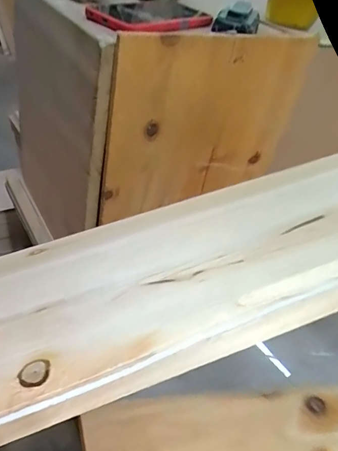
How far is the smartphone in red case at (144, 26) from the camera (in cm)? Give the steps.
Endpoints: (85, 17), (210, 25)
Real span ≈ 15.0 cm
Span in pixels = √((210 − 85)² + (25 − 17)²) = 125 px
Focal length ≈ 400 px
Depth = focal length × real span / span in pixels = 400 × 15.0 / 125 = 48.0 cm
